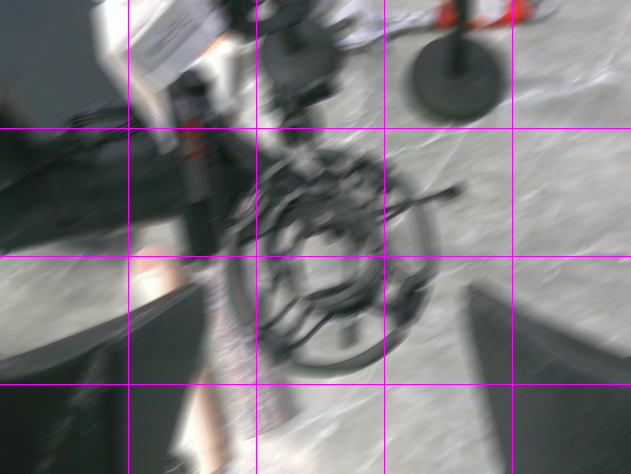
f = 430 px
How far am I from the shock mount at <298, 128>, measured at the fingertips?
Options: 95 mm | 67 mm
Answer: 95 mm
